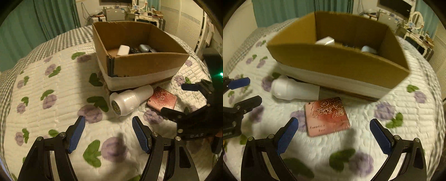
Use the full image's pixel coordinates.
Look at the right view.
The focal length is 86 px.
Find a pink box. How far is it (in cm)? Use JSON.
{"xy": [327, 116], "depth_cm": 13.9}
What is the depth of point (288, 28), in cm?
11.7
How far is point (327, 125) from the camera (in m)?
0.131
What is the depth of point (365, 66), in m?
0.088
